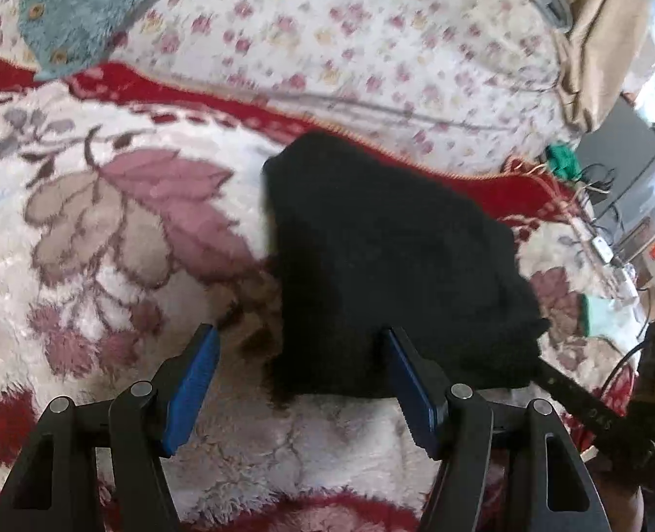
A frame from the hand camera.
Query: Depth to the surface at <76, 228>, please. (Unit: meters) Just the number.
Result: 0.118
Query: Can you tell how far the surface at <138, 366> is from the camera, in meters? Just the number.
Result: 0.102
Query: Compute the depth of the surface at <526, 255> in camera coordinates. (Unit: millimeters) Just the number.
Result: 435
